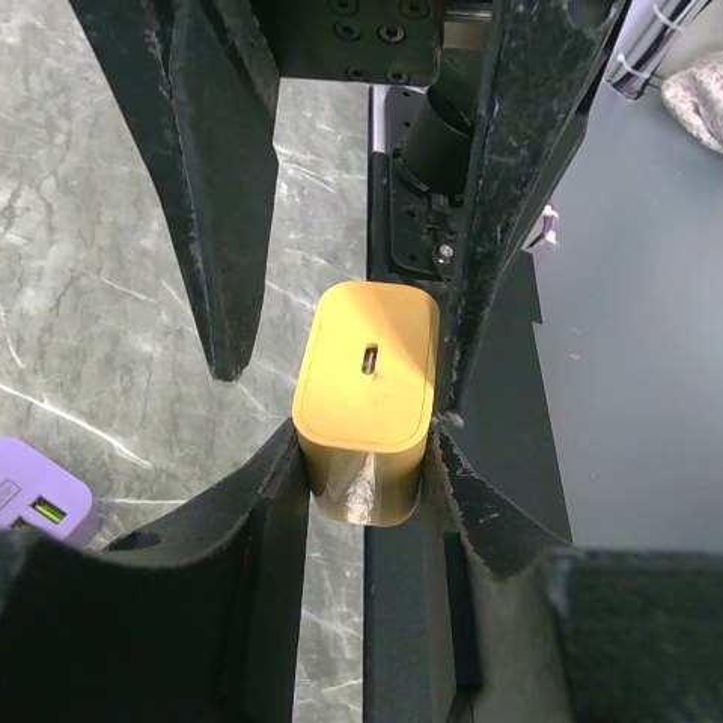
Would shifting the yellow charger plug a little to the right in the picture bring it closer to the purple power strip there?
no
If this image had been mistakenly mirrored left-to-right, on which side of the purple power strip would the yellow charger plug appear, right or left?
left
